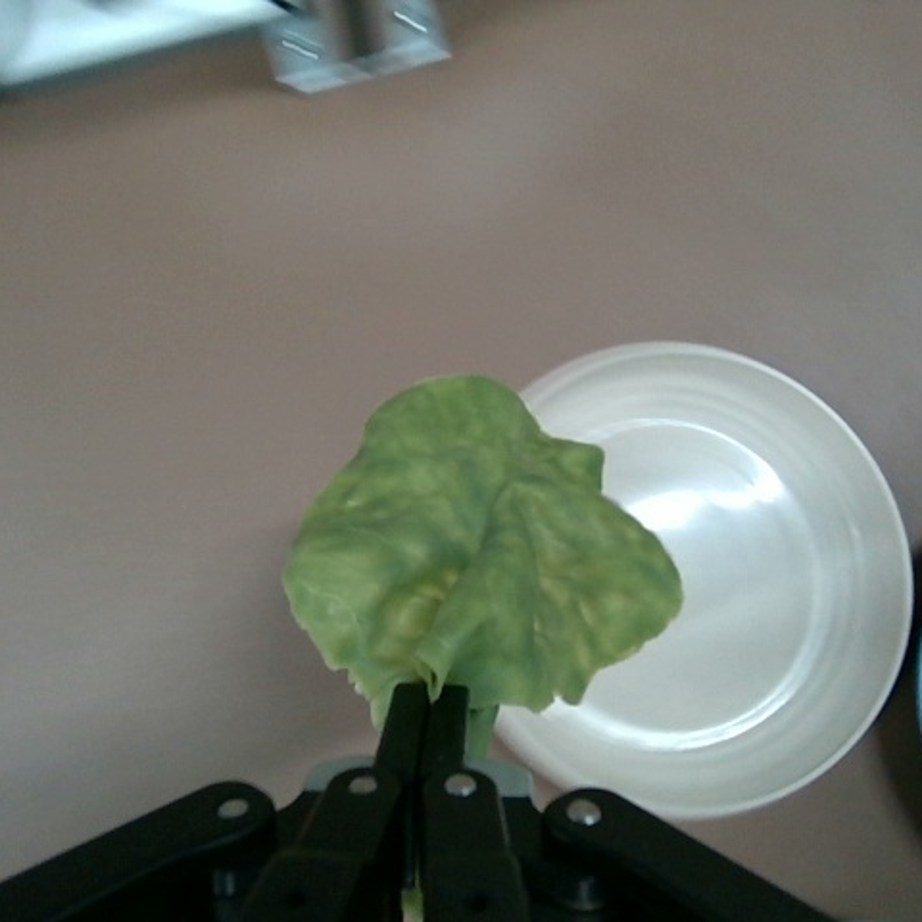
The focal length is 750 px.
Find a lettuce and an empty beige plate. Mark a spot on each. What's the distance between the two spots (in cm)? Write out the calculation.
Lettuce: pixel (483, 559), depth ≈ 16.1 cm
Empty beige plate: pixel (761, 575), depth ≈ 33.7 cm
Gap in the image plane ≈ 13.1 cm
Depth gap = 33.7 − 16.1 = 17.6 cm
Total distance = √(gap in the image plane² + depth gap²) = √(13.1² + 17.6²) = 21.9 cm
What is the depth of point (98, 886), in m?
0.093
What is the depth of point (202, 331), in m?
0.357
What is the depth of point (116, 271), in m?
0.361
